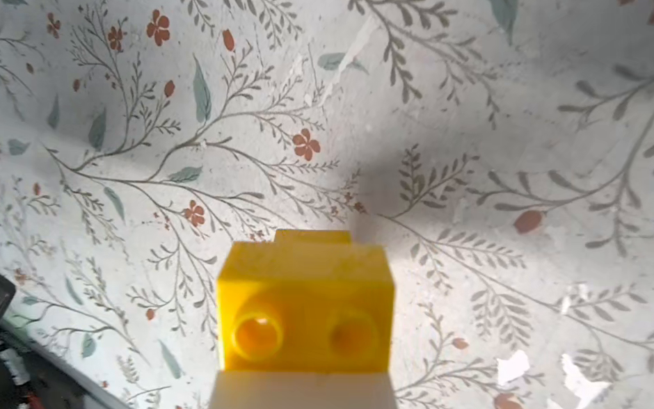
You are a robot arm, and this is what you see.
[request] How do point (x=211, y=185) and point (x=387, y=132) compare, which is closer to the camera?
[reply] point (x=387, y=132)
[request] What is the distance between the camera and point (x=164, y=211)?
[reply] 0.286 m
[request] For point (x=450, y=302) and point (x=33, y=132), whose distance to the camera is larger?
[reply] point (x=33, y=132)
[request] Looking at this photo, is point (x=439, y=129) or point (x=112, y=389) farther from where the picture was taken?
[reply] point (x=112, y=389)
